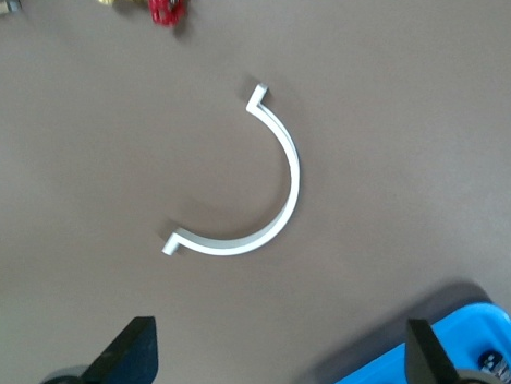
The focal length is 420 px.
Moving straight along its axis, the tool tip reaches the level of the capacitor @ 490,362 after 11.4 inches.
Looking through the wrist camera, the vertical separation between the gripper's forward line and the capacitor @ 490,362 is 6.5 inches down.
In the photo, the capacitor @ 490,362 is found to the right of the gripper.
